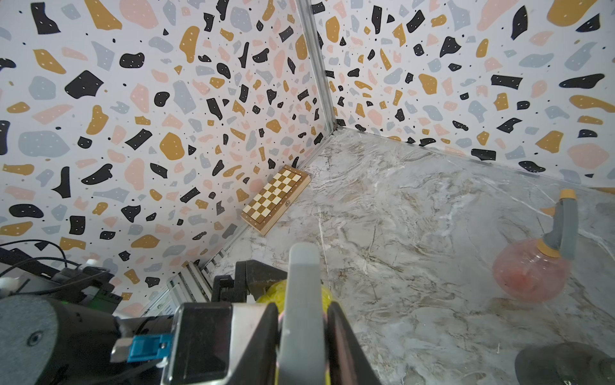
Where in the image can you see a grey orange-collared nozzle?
(562, 226)

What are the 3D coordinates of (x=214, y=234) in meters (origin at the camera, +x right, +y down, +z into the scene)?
(-0.299, 0.137, 0.729)

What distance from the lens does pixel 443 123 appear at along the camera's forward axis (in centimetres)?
61.9

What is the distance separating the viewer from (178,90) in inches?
20.85

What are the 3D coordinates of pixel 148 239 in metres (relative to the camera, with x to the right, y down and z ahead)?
(-0.424, 0.123, 0.591)

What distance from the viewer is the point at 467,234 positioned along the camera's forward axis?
0.49 metres

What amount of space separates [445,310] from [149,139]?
736 mm

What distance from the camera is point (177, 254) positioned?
2.166 feet

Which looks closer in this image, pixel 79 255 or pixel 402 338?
pixel 402 338

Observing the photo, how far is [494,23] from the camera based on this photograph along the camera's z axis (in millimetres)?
426

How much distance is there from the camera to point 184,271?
2.222 ft

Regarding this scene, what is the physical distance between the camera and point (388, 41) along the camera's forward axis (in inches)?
22.74

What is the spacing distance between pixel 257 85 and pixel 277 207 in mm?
355

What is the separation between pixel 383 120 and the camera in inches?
29.63

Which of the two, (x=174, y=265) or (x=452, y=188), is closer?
(x=452, y=188)

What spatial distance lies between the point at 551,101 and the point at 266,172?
2.438 feet

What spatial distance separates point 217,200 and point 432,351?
2.112 ft

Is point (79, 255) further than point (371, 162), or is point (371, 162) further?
point (371, 162)
